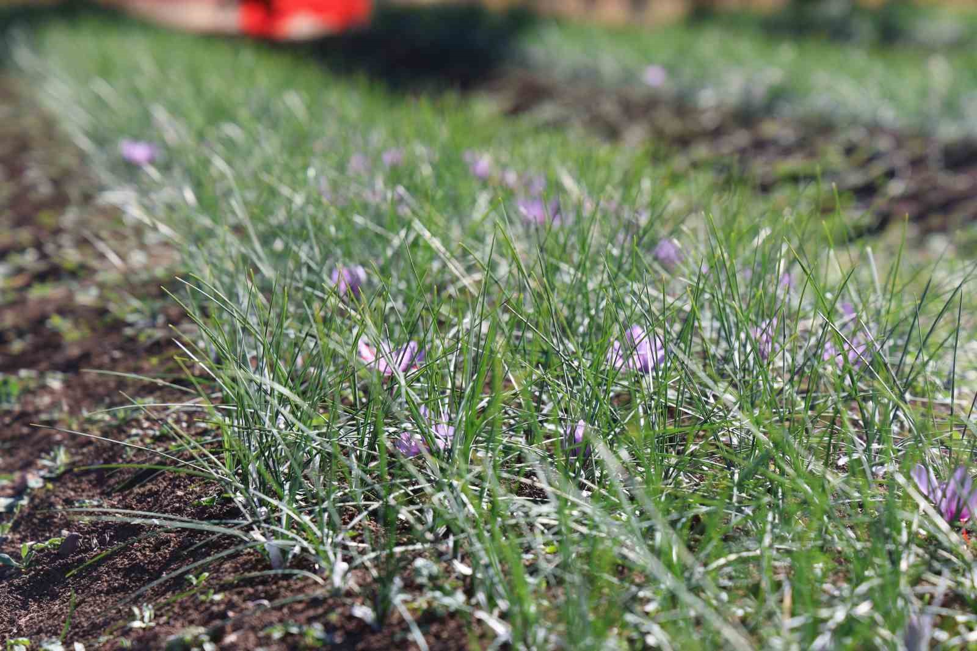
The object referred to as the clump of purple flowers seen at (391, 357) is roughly 0.06 meters long.
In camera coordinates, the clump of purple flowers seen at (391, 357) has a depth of 1.20 meters.
